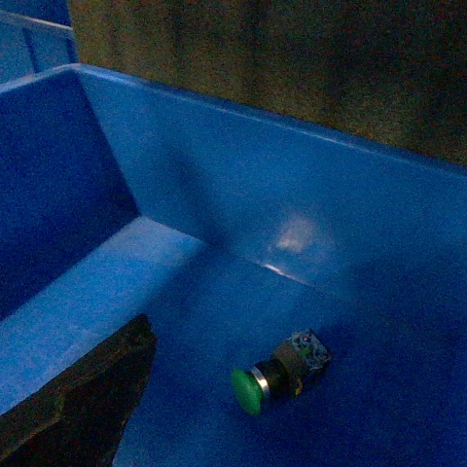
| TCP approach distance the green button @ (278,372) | 0.132 m |
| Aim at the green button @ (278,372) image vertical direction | down |
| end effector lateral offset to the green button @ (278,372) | left 0.011 m |
